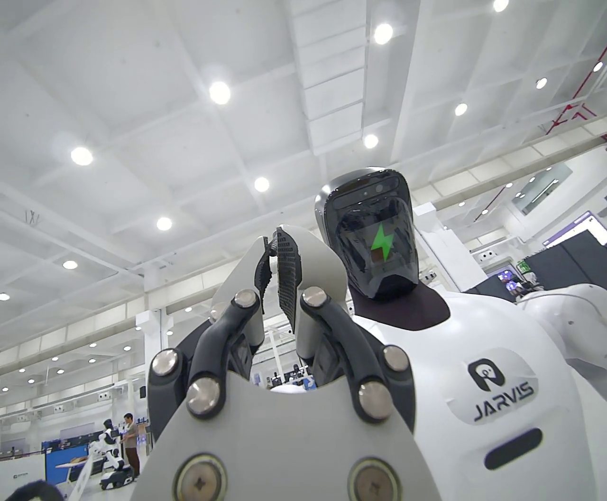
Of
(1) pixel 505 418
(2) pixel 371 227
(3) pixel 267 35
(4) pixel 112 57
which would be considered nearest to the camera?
(1) pixel 505 418

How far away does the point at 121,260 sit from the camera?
4.660m

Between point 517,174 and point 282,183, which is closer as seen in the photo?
point 282,183

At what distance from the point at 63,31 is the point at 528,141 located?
8.858 meters

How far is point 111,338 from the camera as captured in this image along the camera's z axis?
19.023 ft

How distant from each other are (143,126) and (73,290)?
4.511 meters

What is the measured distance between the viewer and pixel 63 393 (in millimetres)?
5537

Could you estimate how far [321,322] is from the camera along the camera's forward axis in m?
0.080

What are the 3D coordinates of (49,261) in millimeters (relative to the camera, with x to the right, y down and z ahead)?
(-4505, 409, 4045)

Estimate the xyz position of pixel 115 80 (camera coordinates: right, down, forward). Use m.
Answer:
(-1.937, -1.755, 2.402)

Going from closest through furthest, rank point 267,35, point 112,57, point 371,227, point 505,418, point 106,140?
point 505,418
point 371,227
point 112,57
point 267,35
point 106,140

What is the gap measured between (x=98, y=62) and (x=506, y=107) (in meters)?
6.880

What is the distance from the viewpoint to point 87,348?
5.778m

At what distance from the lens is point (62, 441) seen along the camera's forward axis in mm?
4466

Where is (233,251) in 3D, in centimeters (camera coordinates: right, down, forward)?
(-144.4, 29.4, 556.0)

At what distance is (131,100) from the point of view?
2612 mm

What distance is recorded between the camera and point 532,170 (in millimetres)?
5027

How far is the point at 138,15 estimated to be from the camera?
203.9cm

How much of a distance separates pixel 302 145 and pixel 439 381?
415.4cm

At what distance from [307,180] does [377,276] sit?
14.815 feet

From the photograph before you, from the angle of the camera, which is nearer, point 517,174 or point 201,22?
point 201,22

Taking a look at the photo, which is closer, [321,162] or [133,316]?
[321,162]

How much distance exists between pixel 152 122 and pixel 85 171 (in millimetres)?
1252
